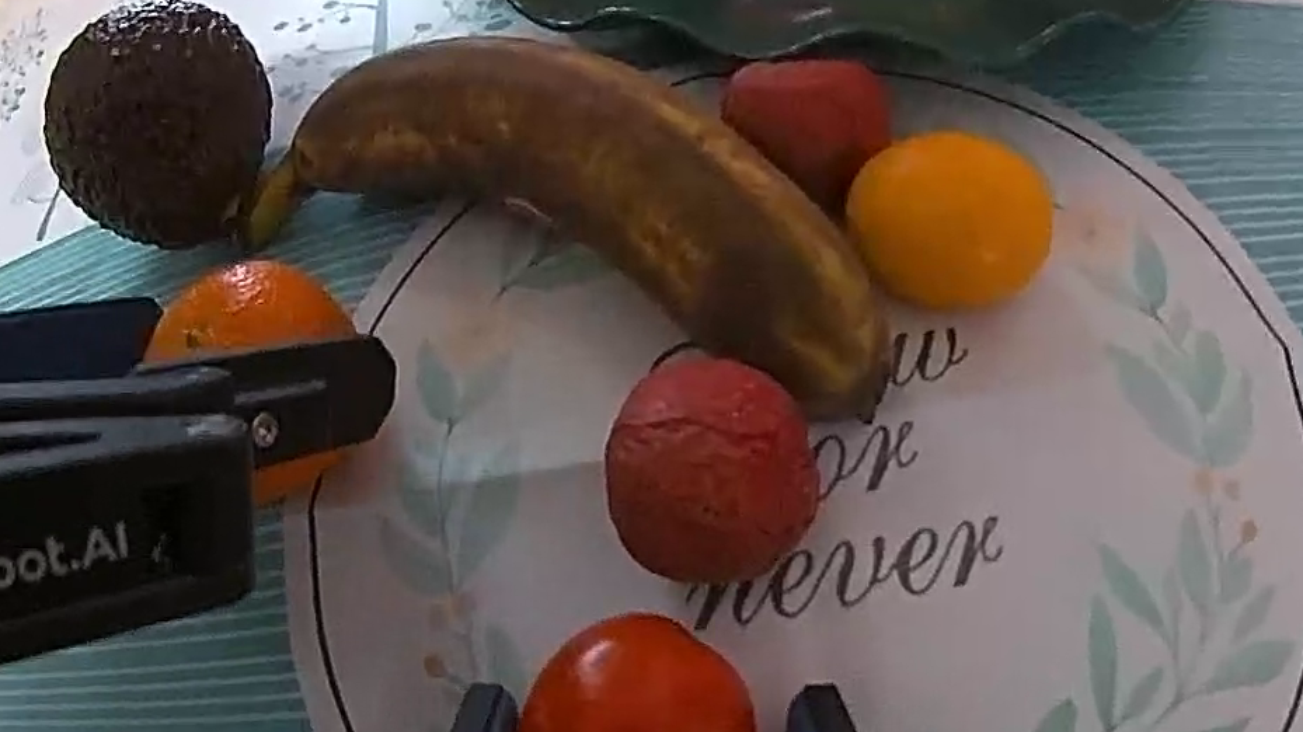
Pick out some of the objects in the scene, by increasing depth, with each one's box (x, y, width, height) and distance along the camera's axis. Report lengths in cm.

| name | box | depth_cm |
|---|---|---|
| dark red round fruit | [605, 358, 214, 225] | 11.6 |
| yellow round fruit | [846, 130, 209, 180] | 13.2 |
| brown banana | [251, 36, 638, 379] | 13.8 |
| dark red round fruit | [721, 59, 171, 157] | 14.2 |

